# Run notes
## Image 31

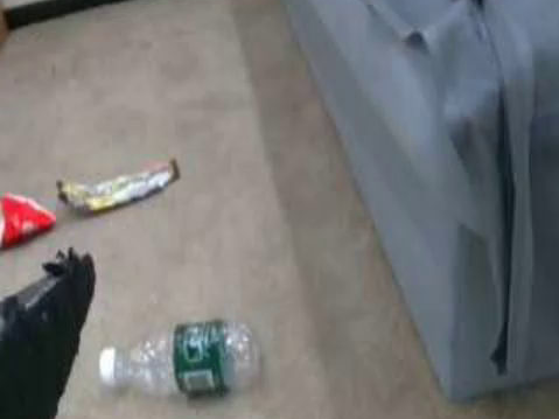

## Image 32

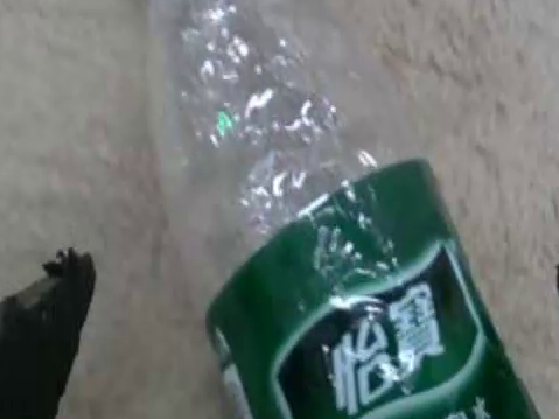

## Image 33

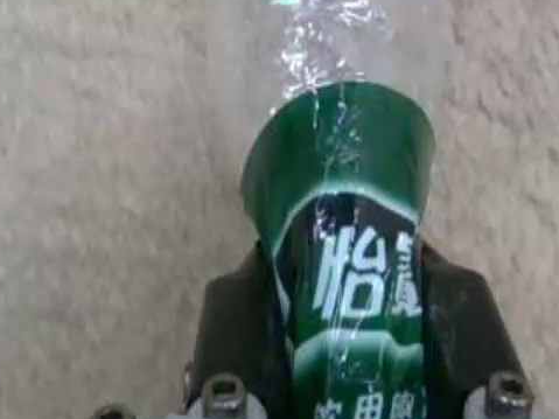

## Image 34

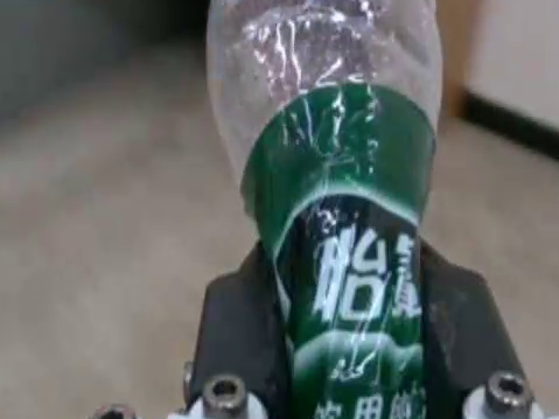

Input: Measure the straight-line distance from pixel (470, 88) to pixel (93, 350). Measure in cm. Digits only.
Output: 87.1
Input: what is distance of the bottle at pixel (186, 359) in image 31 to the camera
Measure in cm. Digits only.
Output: 60.6
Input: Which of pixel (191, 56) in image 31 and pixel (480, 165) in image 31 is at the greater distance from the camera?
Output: pixel (191, 56) in image 31
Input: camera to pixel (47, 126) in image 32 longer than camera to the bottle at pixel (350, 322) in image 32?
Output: Yes.
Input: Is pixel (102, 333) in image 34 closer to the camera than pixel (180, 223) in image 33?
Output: No.
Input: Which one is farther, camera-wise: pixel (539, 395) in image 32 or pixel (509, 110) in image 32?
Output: pixel (509, 110) in image 32
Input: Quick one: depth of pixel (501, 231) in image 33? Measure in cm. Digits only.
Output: 15.8
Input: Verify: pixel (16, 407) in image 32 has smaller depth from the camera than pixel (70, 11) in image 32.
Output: Yes.
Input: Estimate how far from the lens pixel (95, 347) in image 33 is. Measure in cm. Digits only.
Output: 13.1
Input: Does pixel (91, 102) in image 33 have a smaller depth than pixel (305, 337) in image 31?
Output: Yes.
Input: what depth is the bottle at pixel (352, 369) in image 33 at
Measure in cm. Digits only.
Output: 9.5
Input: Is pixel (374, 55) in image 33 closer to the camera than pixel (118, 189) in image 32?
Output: Yes.
